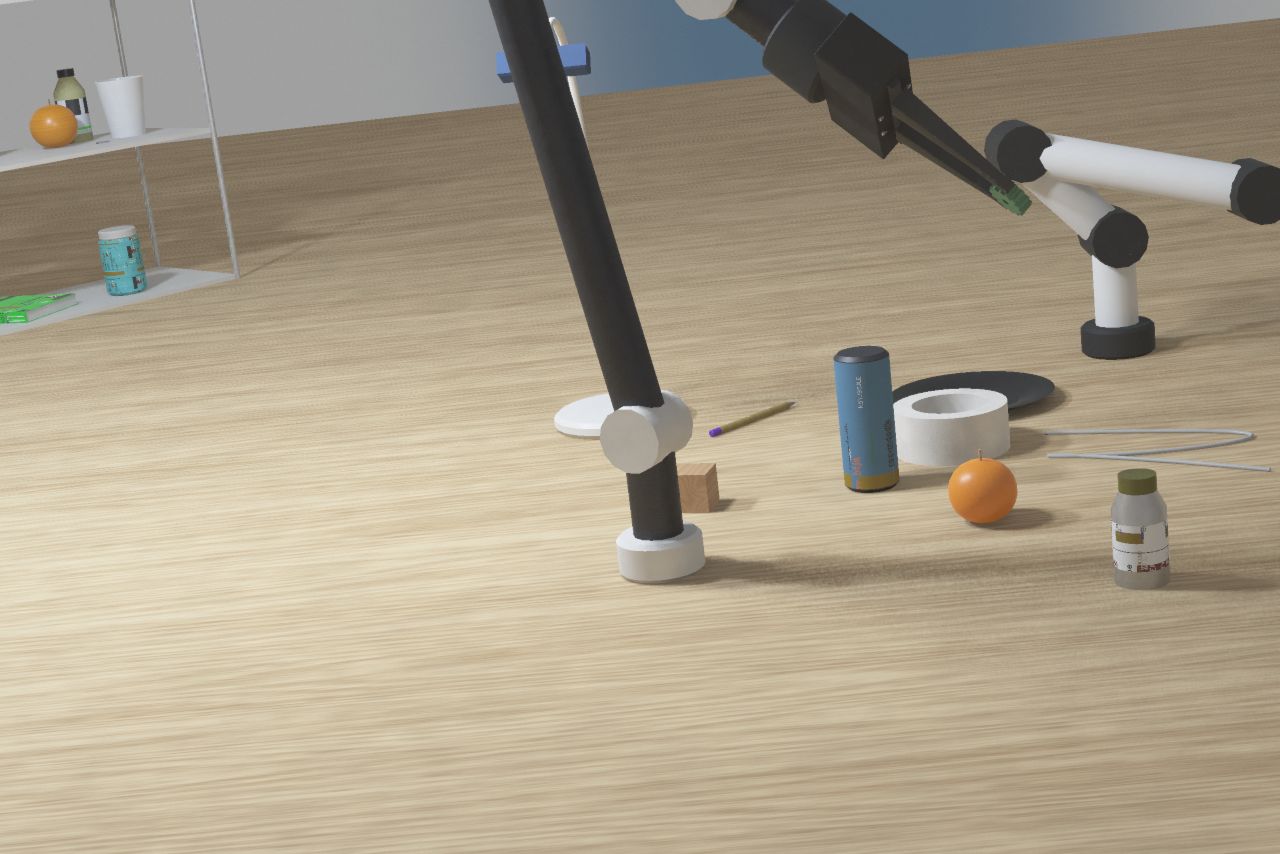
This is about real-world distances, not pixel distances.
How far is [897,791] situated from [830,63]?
0.536 m

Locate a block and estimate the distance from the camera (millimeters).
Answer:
(698,487), 1888 millimeters

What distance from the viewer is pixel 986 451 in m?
1.955

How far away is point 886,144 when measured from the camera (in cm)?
157.0

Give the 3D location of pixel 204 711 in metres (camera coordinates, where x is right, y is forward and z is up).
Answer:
(-0.339, 1.544, -0.222)

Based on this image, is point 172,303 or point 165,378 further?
point 172,303

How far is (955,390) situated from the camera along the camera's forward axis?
2042 millimetres

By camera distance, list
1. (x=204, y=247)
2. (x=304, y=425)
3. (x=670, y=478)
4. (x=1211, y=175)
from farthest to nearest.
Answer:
(x=204, y=247) → (x=304, y=425) → (x=1211, y=175) → (x=670, y=478)

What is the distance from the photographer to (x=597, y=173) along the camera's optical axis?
4414 mm

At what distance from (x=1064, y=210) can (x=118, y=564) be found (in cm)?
110.9

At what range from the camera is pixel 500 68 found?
1955mm

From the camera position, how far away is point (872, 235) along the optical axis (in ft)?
10.681

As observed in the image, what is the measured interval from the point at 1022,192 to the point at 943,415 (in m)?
0.503

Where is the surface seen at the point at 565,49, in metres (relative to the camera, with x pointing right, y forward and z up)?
(-0.073, 1.947, 0.371)

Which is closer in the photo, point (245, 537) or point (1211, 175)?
point (245, 537)

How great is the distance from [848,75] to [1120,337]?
3.020ft

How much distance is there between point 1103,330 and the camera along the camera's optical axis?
2.280 m

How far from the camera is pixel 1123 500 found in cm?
156.1

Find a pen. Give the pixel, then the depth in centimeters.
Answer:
(750, 419), 219.0 centimeters
